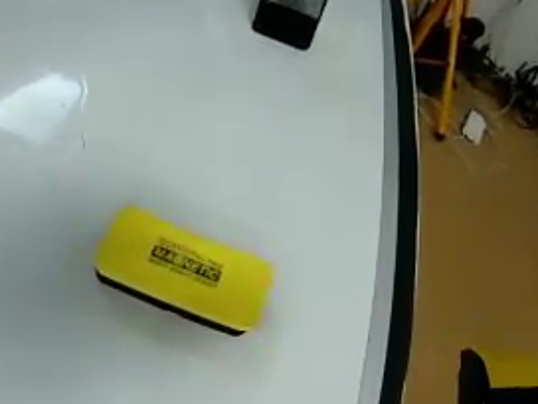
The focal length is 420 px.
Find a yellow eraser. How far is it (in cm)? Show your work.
Position in the image: (190, 274)
Edge pixels: (105, 239), (264, 304)
Apparent size = √((264 − 105)² + (304 − 239)²) = 172 px
Physical size ≈ 10.9 cm
Distance = focal length × physical size / apparent size = 420 × 10.9 / 172 = 26.6 cm
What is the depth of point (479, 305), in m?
1.24
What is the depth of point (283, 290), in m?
0.29
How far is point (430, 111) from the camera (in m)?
1.79
